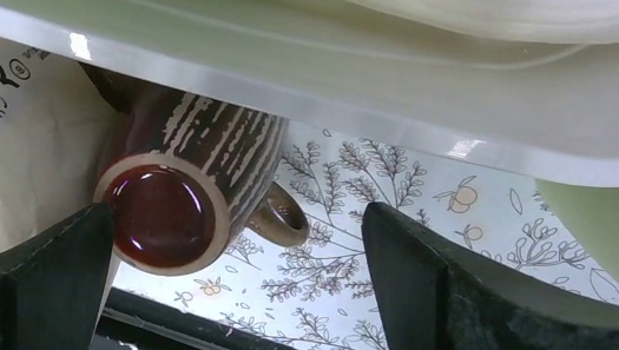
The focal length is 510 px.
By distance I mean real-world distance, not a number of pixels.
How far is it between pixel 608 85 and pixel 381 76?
7.1cm

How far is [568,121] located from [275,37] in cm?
9.1

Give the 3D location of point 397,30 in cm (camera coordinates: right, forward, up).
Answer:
(3.0, 18.2, 5.1)

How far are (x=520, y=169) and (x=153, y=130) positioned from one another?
0.332ft

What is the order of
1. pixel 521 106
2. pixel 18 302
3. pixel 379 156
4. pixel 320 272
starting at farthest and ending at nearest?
pixel 320 272 → pixel 379 156 → pixel 521 106 → pixel 18 302

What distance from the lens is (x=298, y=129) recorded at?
22.5 cm

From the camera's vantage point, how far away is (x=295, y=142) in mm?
228

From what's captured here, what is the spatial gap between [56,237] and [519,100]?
0.457ft

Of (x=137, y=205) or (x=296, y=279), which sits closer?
(x=137, y=205)

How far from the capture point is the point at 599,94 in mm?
167

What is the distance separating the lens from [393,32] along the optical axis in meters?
0.182

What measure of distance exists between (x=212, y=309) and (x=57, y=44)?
0.583ft

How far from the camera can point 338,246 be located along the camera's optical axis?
9.90 inches

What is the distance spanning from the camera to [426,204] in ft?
0.790

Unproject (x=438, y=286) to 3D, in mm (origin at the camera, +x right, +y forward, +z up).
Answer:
(23, 100, -21)

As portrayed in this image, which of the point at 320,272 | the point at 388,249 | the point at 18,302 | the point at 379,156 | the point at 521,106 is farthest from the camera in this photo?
the point at 320,272

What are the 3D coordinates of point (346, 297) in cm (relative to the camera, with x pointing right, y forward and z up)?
(1.7, 26.5, -6.2)

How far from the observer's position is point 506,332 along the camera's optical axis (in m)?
0.077

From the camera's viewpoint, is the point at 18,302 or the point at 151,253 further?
the point at 151,253

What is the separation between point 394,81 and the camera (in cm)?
15.9

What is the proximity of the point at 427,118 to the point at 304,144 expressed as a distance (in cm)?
9.4

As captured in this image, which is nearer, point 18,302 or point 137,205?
point 18,302

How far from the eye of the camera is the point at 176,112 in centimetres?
14.8
